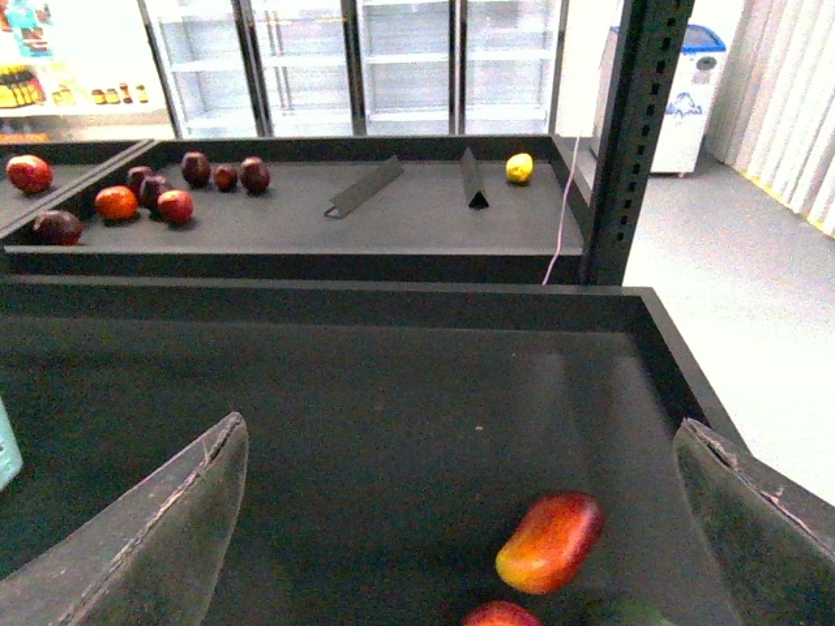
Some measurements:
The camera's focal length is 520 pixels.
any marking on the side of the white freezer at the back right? Yes, there's a blue mountain-like logo on its side.
vertical gripper-frame offset to the elongated fruit at [548, 543]? 33 centimetres down.
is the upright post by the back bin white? no, the post is black
By how much, and which way, is the elongated fruit at [548, 543] off to the side of the gripper? 11 centimetres to the right.
Need depth of the elongated fruit at [548, 543] from the camera. 46 centimetres.
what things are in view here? fruit, black display bins, gripper fingers, glass-door fridges, small bottles, a chest freezer
